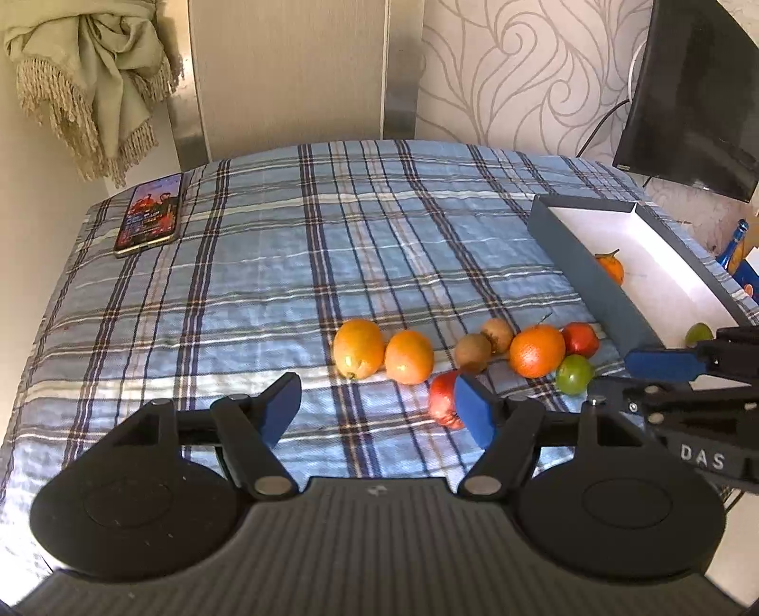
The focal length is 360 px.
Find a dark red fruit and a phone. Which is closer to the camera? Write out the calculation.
Dark red fruit: pixel (444, 398), depth ≈ 18.0 cm
Phone: pixel (149, 220), depth ≈ 32.9 cm
Comparison: 18.0 < 32.9
Closer to the camera: dark red fruit
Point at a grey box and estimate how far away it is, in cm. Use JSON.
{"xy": [592, 294], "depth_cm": 25.6}
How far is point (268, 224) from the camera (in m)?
0.332
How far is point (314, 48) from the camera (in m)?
0.412
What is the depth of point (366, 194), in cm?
38.0
